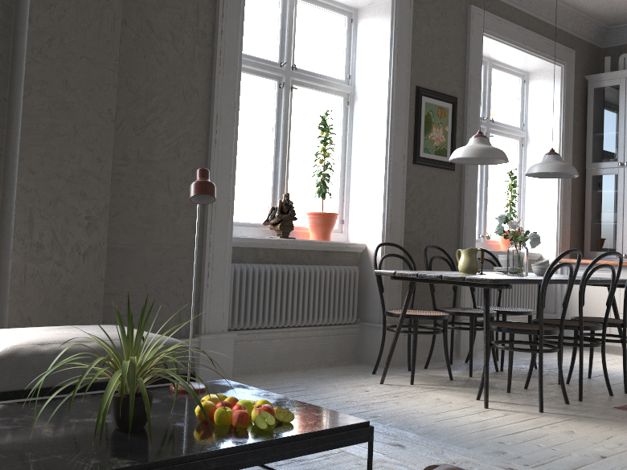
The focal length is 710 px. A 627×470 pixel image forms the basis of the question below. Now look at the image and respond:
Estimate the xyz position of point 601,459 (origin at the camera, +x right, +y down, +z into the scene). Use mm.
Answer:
(1243, 966, 3084)

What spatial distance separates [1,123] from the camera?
137 inches

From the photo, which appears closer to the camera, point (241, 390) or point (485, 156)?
point (241, 390)

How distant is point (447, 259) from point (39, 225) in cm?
341

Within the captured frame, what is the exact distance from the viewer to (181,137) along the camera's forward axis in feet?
13.6

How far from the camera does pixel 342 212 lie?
558cm

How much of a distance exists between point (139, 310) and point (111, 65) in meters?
1.34

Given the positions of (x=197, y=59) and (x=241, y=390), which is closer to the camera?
(x=241, y=390)

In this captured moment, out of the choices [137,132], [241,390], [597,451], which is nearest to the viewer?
[241,390]

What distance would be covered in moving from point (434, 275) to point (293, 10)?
7.47 ft

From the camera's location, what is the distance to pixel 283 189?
5141 millimetres

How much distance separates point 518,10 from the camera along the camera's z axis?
6.48 m

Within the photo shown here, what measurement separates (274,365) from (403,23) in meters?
2.73

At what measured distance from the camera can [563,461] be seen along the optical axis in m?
3.03

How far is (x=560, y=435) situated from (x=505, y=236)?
1.49 meters

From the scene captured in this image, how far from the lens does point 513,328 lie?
162 inches

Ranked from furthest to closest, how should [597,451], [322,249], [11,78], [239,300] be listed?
[322,249]
[239,300]
[11,78]
[597,451]

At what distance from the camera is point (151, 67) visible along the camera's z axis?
4.02 m

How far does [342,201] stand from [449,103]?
48.7 inches

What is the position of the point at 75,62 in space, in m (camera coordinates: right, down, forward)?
(-1.18, -0.86, 3.52)

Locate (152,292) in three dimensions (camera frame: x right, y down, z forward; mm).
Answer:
(-910, 321, 4055)

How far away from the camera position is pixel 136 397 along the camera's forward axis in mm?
2120

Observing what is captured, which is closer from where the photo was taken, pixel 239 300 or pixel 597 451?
pixel 597 451
